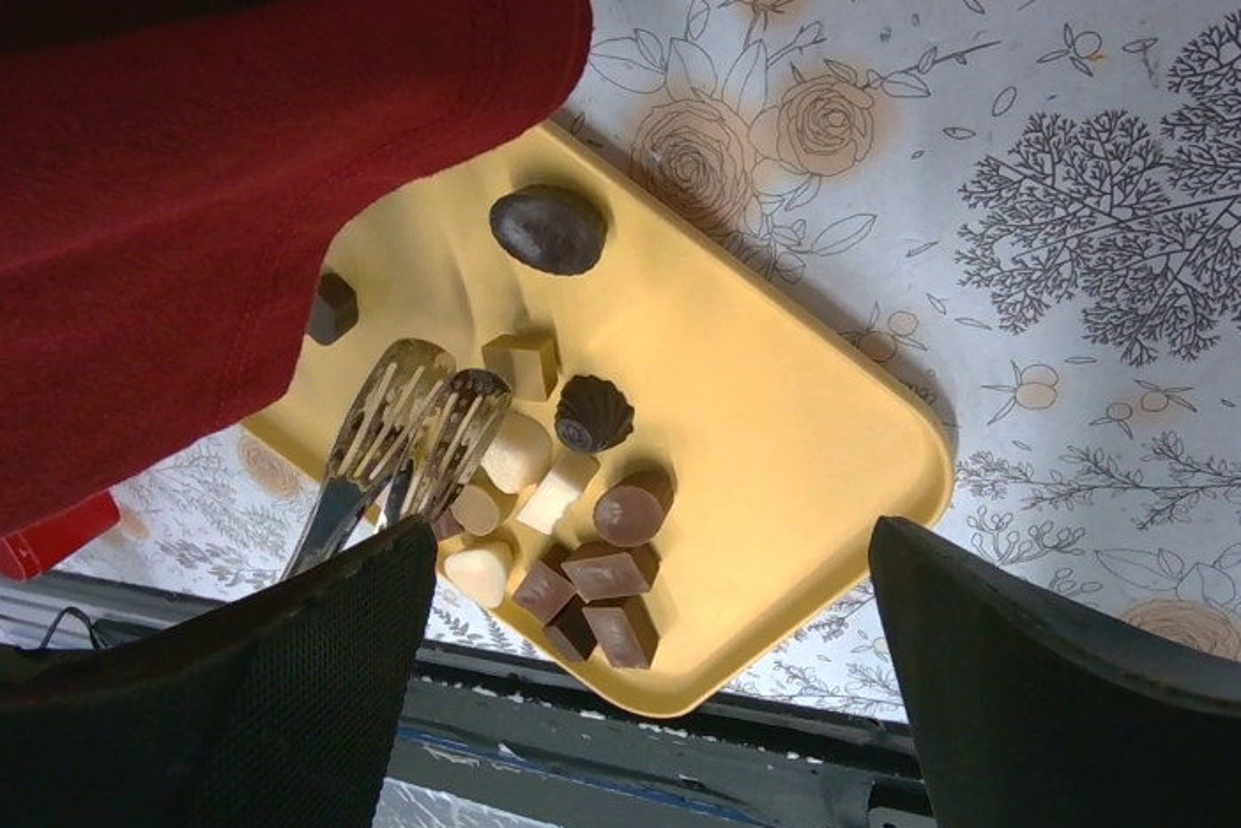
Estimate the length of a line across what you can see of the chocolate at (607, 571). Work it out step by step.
Physical span ≈ 4.0 cm
Endpoints: (564, 571), (658, 571)
Apparent span = 658 - 564 = 94 px
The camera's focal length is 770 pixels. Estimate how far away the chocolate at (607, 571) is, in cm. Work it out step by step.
Distance = focal length × physical span / apparent span = 770 × 4.0 / 94 = 32.8 cm
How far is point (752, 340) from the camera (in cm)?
24.7
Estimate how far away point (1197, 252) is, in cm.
18.8
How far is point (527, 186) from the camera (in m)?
0.24
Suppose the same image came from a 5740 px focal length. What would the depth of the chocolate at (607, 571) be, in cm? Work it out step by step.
Distance = focal length × physical span / apparent span = 5740 × 4.0 / 94 = 244.3 cm
